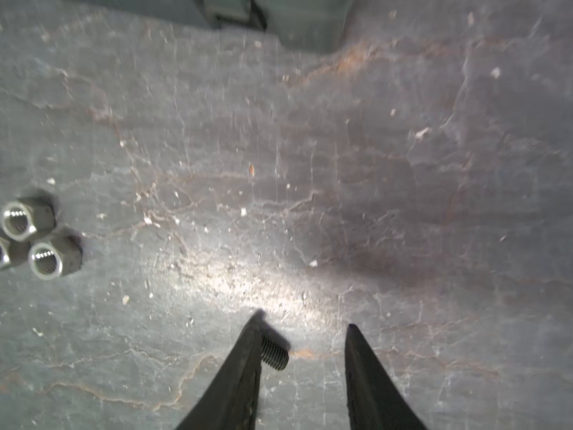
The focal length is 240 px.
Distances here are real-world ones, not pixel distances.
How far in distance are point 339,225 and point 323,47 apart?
9.3 centimetres

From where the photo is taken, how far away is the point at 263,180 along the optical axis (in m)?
0.148

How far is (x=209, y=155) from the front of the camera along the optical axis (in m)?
0.151

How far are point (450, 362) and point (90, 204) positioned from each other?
0.816ft

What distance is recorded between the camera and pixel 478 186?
5.04 inches

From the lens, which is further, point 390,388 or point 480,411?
point 480,411

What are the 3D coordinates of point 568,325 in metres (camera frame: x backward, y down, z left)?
(-0.129, 0.059, -0.163)

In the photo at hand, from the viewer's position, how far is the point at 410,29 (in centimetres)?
12.3

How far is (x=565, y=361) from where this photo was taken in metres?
0.132

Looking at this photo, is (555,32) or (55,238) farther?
(55,238)

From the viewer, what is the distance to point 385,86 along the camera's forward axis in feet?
0.425

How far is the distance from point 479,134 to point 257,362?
0.153 meters

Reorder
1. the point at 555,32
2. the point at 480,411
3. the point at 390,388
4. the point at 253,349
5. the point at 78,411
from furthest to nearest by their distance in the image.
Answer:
the point at 78,411 > the point at 480,411 > the point at 555,32 > the point at 253,349 > the point at 390,388

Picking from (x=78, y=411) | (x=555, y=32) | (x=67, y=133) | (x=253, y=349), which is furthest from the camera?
(x=78, y=411)

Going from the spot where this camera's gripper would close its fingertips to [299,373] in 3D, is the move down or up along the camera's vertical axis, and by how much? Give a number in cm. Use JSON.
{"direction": "down", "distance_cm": 4.9}

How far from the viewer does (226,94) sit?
0.145 meters

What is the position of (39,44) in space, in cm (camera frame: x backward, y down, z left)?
(-16.1, -10.2, 15.7)

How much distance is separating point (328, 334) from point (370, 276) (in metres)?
0.044

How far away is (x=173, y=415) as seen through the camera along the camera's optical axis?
0.179m

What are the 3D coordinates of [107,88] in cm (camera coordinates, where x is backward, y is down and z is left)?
(-15.7, -7.5, 11.2)

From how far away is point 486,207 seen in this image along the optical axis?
0.129 meters

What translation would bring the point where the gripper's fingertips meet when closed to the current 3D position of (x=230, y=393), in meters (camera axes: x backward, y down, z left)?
(0.031, -0.004, 0.020)

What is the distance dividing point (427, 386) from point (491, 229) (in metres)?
0.098

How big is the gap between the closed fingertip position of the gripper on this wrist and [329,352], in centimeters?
7.1

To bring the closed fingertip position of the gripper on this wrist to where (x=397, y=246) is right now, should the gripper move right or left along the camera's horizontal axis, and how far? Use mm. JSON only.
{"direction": "right", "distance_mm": 61}

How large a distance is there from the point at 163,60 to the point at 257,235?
0.378 ft
